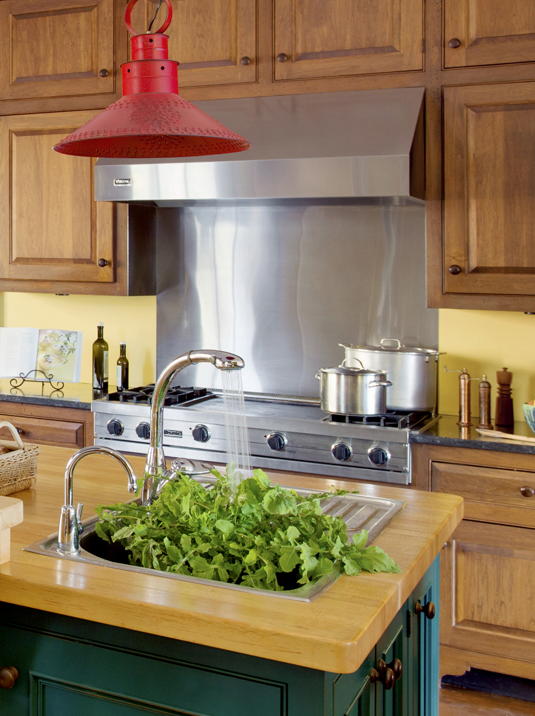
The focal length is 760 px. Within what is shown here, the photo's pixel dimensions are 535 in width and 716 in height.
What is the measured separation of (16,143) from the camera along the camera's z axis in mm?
3562

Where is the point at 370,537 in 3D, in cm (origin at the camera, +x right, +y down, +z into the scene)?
(21, 36, 154)

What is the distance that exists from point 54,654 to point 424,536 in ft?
2.47

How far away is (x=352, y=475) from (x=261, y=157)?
49.0 inches

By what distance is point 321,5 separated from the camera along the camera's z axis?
116 inches

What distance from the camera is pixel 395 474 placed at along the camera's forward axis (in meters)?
2.75

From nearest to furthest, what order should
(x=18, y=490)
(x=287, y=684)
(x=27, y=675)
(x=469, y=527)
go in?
(x=287, y=684)
(x=27, y=675)
(x=18, y=490)
(x=469, y=527)

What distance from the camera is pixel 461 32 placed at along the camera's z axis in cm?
278

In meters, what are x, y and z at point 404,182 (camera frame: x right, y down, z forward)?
(0.48, -0.62, 2.66)

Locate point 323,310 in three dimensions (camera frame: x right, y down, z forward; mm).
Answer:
(251, -212, 3395)

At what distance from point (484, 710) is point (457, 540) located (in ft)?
1.93

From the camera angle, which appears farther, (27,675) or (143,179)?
(143,179)

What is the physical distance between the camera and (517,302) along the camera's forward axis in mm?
2752

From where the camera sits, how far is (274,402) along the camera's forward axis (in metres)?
3.45

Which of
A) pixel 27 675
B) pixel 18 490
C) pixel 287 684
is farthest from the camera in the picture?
pixel 18 490

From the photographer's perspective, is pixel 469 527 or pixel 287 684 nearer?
pixel 287 684

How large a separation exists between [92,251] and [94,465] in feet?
5.07

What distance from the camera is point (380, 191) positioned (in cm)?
271

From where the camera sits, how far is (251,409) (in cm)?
323

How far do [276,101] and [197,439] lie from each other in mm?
1400

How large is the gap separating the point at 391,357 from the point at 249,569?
1.81 m

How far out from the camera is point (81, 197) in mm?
3445

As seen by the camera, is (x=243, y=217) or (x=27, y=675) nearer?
(x=27, y=675)
